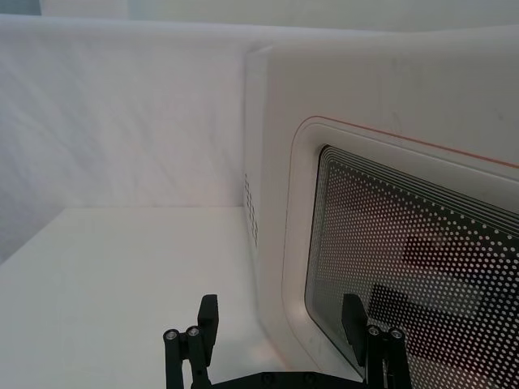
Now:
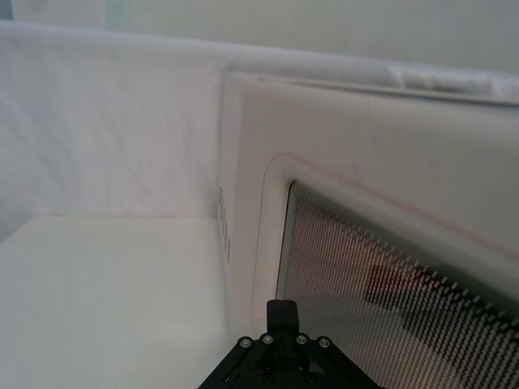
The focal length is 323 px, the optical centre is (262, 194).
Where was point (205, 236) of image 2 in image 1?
[232, 225]
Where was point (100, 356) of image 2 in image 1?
[130, 343]
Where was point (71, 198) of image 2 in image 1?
[99, 190]
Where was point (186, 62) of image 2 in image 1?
[208, 46]
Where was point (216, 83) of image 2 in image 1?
[238, 67]
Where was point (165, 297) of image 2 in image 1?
[194, 286]
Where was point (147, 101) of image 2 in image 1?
[169, 89]
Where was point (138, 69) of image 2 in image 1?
[159, 56]
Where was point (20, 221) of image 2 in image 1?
[52, 214]
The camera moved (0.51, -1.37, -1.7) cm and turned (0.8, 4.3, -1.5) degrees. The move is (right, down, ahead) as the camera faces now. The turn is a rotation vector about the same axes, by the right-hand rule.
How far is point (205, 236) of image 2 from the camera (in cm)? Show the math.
In image 1: (232, 225)
Lens distortion: small
Without the rotation = (232, 225) rotated by (-0.8, -4.3, 1.5) degrees = (206, 229)
Disparity in y = 229 - 236 = -7 px, too small to triangulate
Depth by eye ~ 52.2 cm
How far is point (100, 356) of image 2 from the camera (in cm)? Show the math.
In image 1: (130, 343)
Lens distortion: small
Without the rotation = (130, 343) rotated by (-0.8, -4.3, 1.5) degrees = (96, 350)
Disparity in y = 350 - 356 = -6 px, too small to triangulate
Depth by eye ~ 30.0 cm
